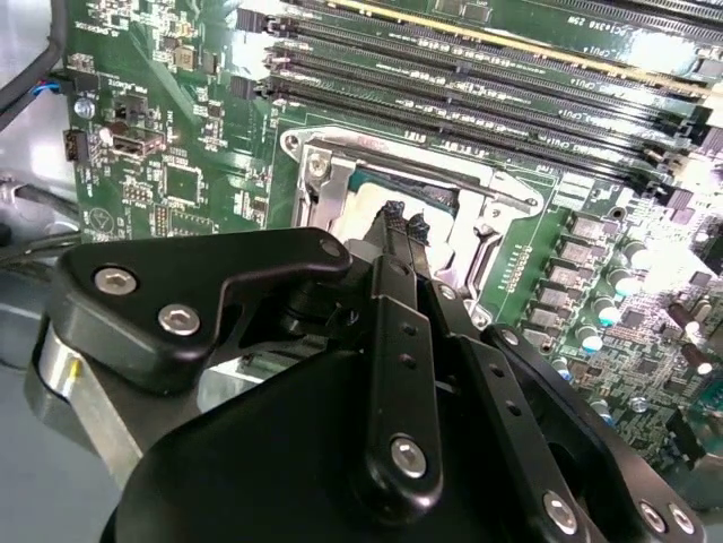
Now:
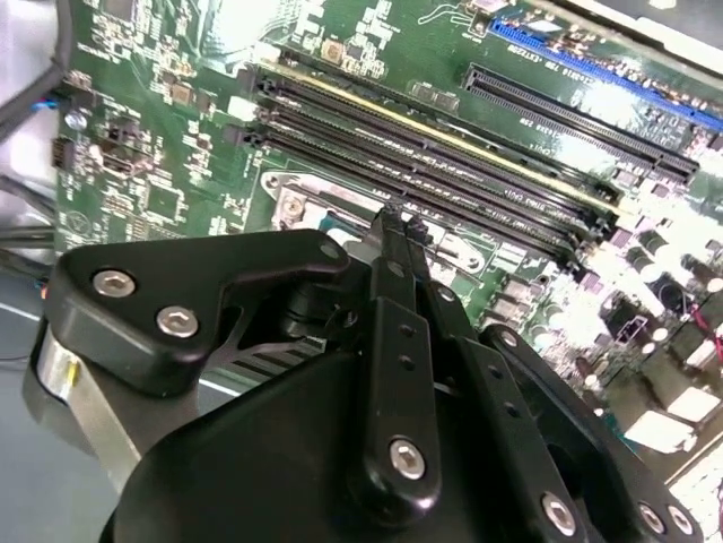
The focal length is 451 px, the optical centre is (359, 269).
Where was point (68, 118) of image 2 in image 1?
[76, 106]
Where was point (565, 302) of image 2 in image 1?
[648, 237]
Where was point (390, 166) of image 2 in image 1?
[421, 102]
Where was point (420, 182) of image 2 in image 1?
[458, 116]
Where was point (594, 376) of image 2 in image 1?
[696, 323]
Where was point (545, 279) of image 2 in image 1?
[619, 213]
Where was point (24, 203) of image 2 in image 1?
[51, 210]
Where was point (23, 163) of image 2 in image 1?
[44, 168]
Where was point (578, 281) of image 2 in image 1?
[665, 203]
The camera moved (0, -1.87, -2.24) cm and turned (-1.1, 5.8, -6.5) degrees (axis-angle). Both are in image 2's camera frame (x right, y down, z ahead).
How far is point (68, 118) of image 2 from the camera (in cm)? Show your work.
In image 1: (76, 106)
Lens distortion: small
With the camera's turn undone = (76, 106) rotated by (1.1, -5.8, 6.5) degrees = (28, 48)
Disparity in y = 48 - 118 = -70 px
Pixels from centre = 48 - 269 = -221 px
Depth = (focal length * move down - pixels from centre * move ahead) / disparity = (451 * (-1.87) - (-221) * (-2.24)) / (-70) = (-843.37 - 495.04) / (-70) = -1338.41 / (-70) = 19.1 cm
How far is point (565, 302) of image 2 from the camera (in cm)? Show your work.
In image 1: (648, 237)
Lens distortion: small
With the camera's turn undone = (648, 237) rotated by (1.1, -5.8, 6.5) degrees = (590, 259)
Disparity in y = 259 - 302 = -43 px
Pixels from centre = 259 - 269 = -10 px
Depth = (focal length * move down - pixels from centre * move ahead) / disparity = (451 * (-1.87) - (-10) * (-2.24)) / (-43) = (-843.37 - 22.4) / (-43) = -865.77 / (-43) = 20.1 cm
